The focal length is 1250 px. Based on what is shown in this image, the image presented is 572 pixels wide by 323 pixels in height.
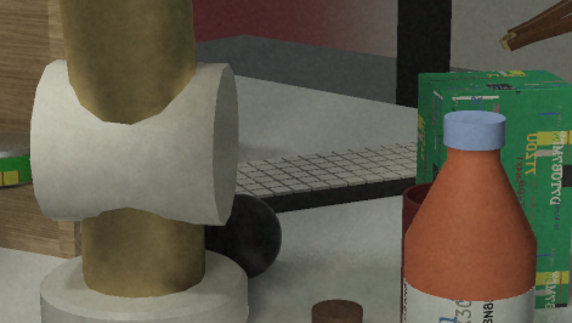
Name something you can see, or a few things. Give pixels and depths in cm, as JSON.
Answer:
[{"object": "ball", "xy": [247, 234], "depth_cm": 93.8}]

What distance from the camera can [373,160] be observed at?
4.099ft

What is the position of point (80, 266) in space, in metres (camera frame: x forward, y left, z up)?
(0.903, 0.146, -0.075)

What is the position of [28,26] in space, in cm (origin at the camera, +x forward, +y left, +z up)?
(122.1, 24.9, 13.1)

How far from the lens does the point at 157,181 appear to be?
809 mm

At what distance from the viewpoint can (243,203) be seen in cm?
95.0

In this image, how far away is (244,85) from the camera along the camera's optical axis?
1694 mm

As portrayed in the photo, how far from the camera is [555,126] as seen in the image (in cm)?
87.6

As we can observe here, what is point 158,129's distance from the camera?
802 mm

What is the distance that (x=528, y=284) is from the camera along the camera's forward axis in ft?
1.994

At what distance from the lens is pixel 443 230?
0.598m
